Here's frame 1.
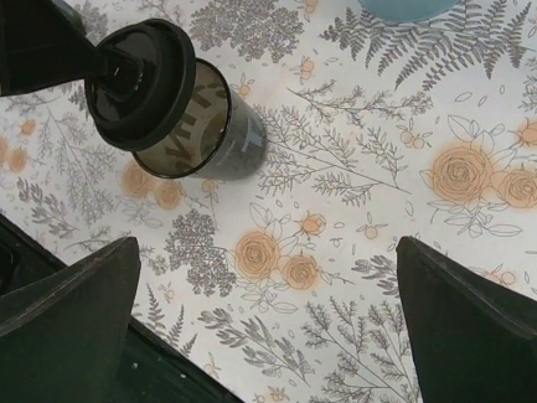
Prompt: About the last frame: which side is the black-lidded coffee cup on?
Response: Left

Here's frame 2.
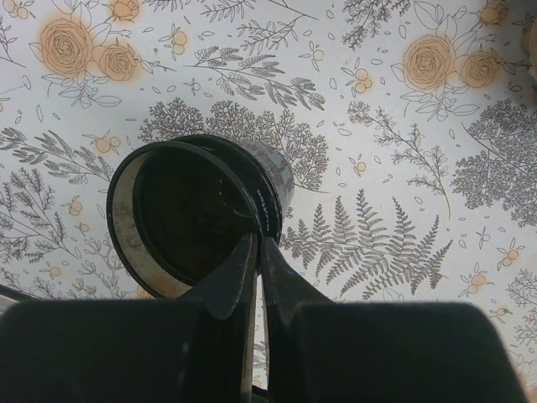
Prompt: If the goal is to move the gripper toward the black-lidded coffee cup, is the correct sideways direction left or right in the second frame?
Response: Left

